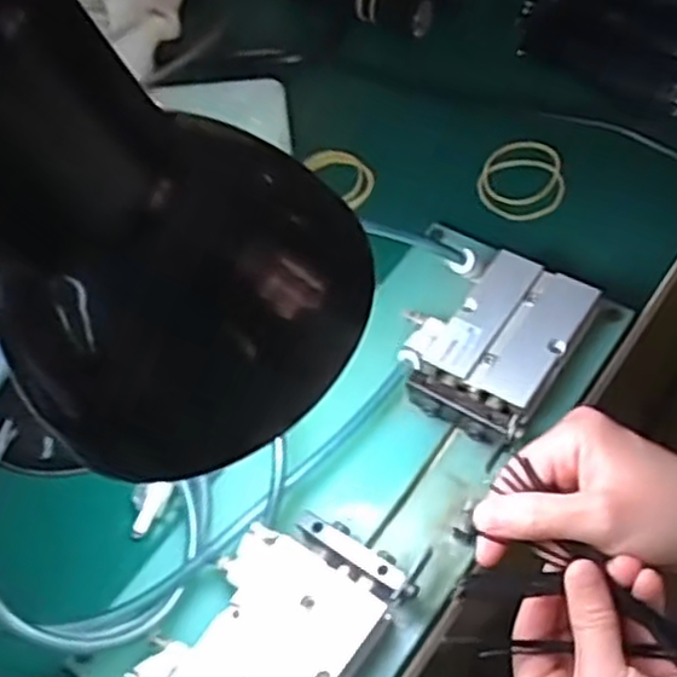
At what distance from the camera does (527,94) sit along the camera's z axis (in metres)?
0.508

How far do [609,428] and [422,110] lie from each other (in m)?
0.263

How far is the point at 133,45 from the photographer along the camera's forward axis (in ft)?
1.874

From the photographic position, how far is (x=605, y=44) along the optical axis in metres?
0.511

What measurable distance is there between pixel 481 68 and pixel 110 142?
0.370 m

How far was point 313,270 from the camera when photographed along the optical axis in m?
0.250

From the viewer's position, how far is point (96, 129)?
0.670 feet

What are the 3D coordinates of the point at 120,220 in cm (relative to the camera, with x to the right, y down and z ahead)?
(-5.3, -2.8, 21.3)

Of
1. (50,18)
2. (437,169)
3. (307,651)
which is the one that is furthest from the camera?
(437,169)

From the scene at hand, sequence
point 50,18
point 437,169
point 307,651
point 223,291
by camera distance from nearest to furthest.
point 50,18 < point 223,291 < point 307,651 < point 437,169

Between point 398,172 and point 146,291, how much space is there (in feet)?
1.051

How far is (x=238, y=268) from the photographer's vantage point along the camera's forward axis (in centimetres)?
23.5

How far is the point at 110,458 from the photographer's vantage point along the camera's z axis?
0.782ft

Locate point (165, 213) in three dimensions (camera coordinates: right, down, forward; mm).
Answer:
(-44, -32, 222)

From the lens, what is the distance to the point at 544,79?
0.513 metres

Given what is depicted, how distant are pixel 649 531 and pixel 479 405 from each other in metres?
0.091

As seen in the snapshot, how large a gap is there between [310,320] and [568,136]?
280 mm

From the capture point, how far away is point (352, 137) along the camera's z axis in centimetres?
52.1

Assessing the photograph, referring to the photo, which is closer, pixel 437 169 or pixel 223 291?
pixel 223 291

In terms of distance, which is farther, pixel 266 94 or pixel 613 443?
pixel 266 94

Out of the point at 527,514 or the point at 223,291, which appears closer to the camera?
the point at 223,291

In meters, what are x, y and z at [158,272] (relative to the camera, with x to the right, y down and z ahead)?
(-0.045, -0.016, 0.221)
